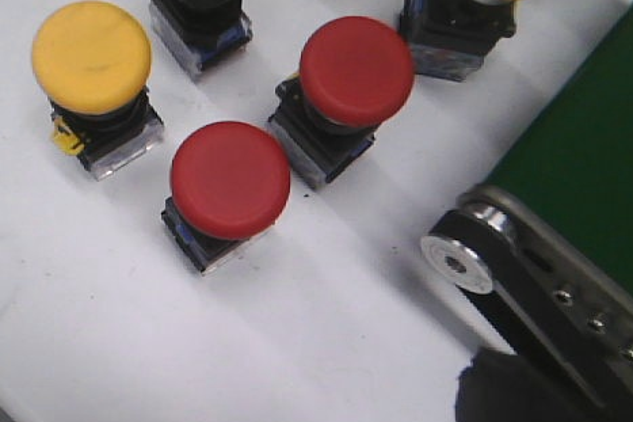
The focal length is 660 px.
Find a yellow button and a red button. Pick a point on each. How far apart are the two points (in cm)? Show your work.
Yellow button: pixel (90, 48), depth ≈ 21.2 cm
Red button: pixel (229, 171), depth ≈ 20.8 cm
Gap in the image plane ≈ 5.9 cm
Depth gap = 21.2 - 20.8 = 0.4 cm
Distance = sqrt(gap in the image plane^2 + depth gap^2) = sqrt(5.9^2 + 0.4^2) = 5.9 cm
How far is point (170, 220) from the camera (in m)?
0.262
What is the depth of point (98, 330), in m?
0.266
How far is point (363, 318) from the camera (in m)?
0.277
